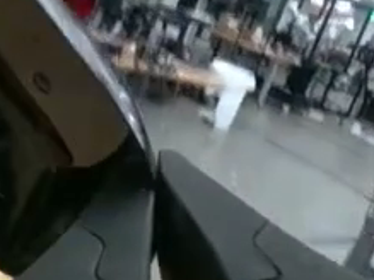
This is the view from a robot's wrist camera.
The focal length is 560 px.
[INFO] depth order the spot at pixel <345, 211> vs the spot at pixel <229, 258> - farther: the spot at pixel <345, 211>
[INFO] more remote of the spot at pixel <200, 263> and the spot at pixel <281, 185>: the spot at pixel <281, 185>
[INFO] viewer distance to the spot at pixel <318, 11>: 5.58 m
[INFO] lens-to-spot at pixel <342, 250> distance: 3.76 m
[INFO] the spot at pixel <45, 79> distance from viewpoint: 0.10 m
